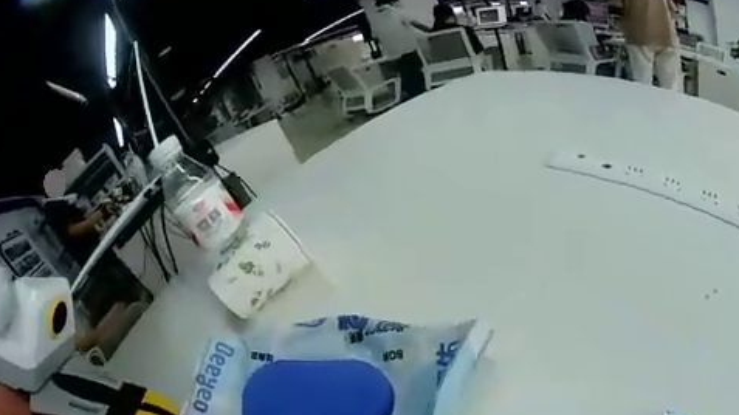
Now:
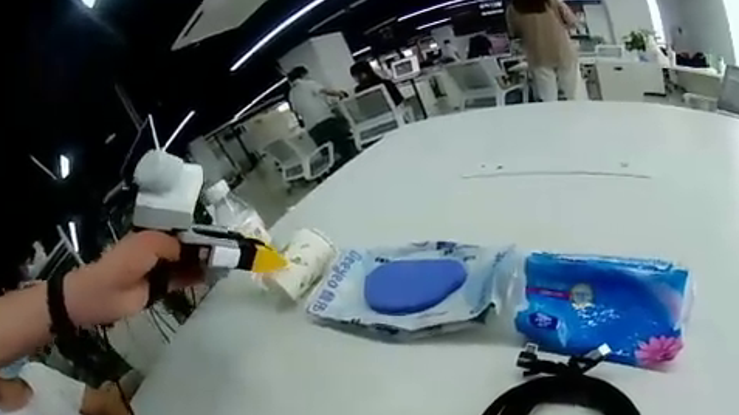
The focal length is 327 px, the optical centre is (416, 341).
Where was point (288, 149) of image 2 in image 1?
[352, 79]
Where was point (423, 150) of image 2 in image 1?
[497, 107]
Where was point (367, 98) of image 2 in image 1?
[442, 40]
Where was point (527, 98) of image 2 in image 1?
[620, 74]
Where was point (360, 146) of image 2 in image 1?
[429, 87]
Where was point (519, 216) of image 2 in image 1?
[638, 279]
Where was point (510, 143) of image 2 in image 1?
[619, 127]
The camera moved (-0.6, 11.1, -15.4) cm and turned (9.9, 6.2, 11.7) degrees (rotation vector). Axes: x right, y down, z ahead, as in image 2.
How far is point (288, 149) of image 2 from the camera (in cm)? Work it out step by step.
Same point in image 1: (352, 79)
Lens distortion: too large to triangulate
Estimated depth ≈ 254.9 cm
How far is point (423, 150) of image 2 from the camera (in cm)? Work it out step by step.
Same point in image 1: (497, 107)
Lens distortion: too large to triangulate
Estimated depth ≈ 65.5 cm
